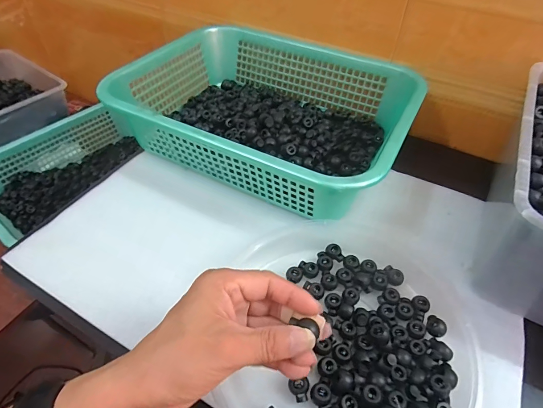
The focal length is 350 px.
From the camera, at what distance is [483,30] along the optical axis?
1.475ft

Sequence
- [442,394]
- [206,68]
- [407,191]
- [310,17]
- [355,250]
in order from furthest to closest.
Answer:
[206,68], [310,17], [407,191], [355,250], [442,394]

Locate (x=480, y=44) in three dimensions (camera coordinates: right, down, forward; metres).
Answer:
(0.276, -0.211, 0.461)

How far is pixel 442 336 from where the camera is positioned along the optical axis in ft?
1.080

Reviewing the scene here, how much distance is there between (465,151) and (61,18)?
1.095m

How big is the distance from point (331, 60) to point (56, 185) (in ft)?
1.901

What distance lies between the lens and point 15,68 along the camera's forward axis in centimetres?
91.9

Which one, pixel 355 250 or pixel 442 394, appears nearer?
pixel 442 394

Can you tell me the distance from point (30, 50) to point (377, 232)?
1.115 meters

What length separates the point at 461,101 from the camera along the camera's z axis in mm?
516

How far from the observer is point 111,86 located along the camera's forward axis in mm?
469

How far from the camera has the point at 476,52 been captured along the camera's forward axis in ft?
1.537

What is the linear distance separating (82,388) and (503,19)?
0.573 meters

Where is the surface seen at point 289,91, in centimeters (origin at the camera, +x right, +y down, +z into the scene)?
(3.2, -19.9, 61.6)

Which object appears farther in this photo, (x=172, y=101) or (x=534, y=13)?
(x=172, y=101)

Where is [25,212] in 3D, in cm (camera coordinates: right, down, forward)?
(-46.1, 1.6, 65.3)

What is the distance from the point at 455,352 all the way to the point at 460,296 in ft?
0.225

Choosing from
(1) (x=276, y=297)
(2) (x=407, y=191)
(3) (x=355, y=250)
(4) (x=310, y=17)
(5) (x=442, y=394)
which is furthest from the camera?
(4) (x=310, y=17)

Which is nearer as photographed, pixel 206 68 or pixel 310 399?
pixel 310 399

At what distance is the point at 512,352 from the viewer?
1.077 ft

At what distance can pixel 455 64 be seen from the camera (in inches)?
19.24

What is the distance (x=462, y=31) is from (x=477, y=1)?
1.44 inches

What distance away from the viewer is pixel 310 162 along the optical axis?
1.517 feet
